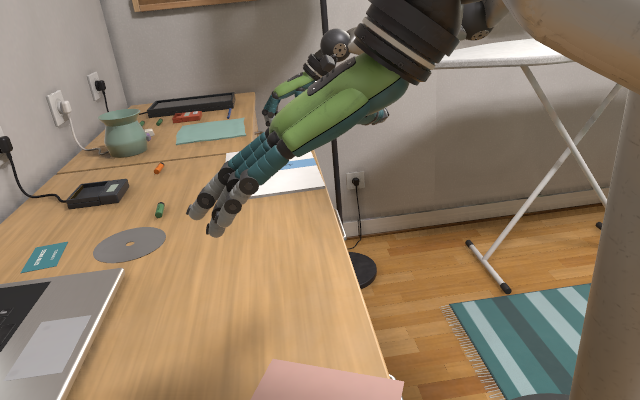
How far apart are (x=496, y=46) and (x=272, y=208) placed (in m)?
1.201

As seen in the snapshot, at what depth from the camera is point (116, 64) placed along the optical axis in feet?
6.010

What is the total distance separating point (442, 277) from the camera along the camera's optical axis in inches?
75.45

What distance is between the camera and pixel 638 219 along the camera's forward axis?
28.45 inches

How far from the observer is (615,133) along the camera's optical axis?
7.262ft

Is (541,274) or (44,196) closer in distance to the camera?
(44,196)

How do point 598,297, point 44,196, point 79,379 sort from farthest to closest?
1. point 44,196
2. point 598,297
3. point 79,379

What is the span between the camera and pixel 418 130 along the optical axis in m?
2.092

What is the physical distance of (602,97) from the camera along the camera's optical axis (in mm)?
2130

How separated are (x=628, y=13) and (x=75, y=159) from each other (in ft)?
4.354

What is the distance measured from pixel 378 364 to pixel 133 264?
438mm

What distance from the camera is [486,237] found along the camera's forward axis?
217.0 cm

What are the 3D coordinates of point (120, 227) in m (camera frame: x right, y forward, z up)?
(-0.372, 0.868, -0.051)

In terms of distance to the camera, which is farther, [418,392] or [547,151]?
[547,151]

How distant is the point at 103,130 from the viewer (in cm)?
160.7

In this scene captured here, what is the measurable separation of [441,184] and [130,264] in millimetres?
1728

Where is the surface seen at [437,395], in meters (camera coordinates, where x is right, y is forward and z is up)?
(0.350, 1.385, -0.582)

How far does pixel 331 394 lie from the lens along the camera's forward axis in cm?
47.3

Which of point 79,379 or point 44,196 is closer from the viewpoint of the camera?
point 79,379

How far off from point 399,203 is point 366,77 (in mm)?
1968

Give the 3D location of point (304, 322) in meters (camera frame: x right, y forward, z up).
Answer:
(-0.019, 0.578, -0.152)

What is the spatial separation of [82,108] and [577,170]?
2166 mm

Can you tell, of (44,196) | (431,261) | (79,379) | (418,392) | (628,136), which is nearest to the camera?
(79,379)
